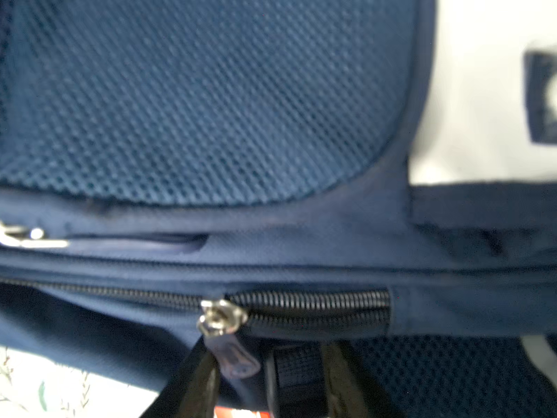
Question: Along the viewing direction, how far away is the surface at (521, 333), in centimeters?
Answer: 8.0

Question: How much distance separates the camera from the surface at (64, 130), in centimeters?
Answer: 4.8

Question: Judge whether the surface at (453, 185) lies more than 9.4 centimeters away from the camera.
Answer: No

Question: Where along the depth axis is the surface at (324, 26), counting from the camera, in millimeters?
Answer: 54

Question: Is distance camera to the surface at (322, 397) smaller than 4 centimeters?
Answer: No

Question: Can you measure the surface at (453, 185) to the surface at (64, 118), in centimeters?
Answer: 8.9

